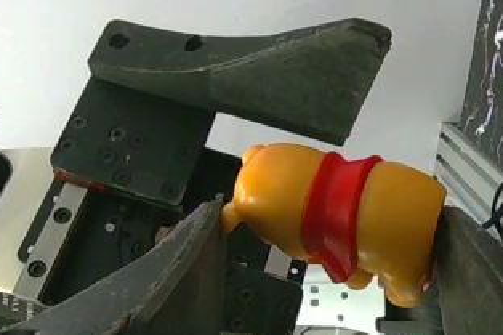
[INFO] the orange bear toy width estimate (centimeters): 2.3
